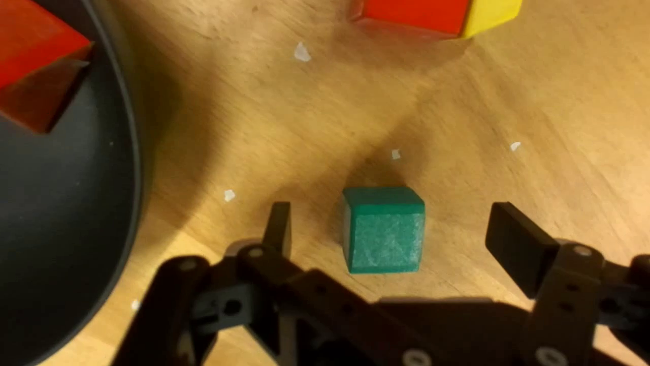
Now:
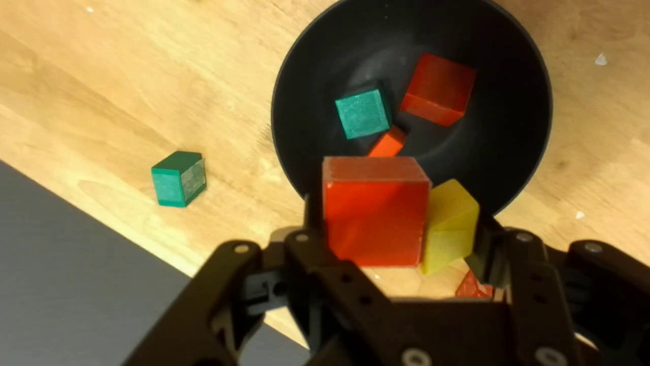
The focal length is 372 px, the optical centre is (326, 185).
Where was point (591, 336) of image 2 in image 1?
on the gripper
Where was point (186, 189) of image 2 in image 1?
out of view
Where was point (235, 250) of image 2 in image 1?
on the gripper
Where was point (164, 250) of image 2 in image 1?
out of view
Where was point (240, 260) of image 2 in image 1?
on the gripper
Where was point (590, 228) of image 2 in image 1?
hidden
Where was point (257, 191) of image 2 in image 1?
out of view
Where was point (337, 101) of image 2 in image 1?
out of view
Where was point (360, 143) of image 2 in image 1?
out of view
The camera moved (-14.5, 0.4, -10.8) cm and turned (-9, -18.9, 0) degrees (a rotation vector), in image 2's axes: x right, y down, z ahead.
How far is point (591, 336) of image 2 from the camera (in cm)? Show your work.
In image 1: it moves with the camera, so can't triangulate
Depth ≈ 11.2 cm
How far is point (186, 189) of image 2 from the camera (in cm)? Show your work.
In image 1: out of view, so can't triangulate
Depth ≈ 32.9 cm
